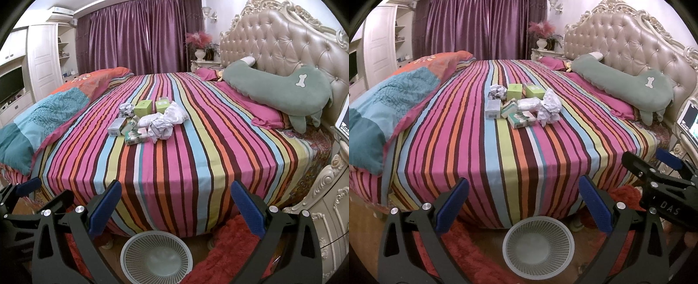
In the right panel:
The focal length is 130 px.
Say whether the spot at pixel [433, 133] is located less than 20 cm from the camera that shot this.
no
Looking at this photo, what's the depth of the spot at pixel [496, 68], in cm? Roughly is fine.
approx. 101 cm
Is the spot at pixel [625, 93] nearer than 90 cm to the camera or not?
yes
